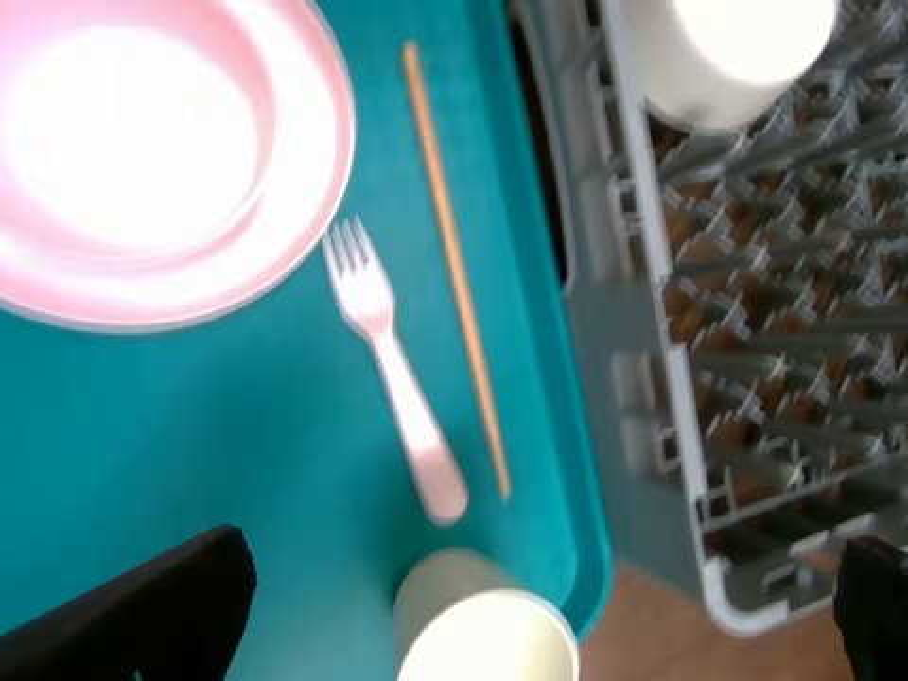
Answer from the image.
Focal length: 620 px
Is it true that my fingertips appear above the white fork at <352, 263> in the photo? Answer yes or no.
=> No.
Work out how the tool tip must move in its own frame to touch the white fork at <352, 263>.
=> Go 0.095 m left, 0.026 m down and 0.216 m forward.
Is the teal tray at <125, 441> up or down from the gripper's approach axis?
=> To aim directly at the teal tray at <125, 441>, the end effector must shift, in its own frame, down.
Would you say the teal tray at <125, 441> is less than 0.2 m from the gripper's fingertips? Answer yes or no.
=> no
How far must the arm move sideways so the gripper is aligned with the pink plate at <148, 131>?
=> 0.177 m left.
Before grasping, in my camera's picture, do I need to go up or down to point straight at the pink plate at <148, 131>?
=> Up, in the image.
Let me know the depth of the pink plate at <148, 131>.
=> Roughly 0.271 m.
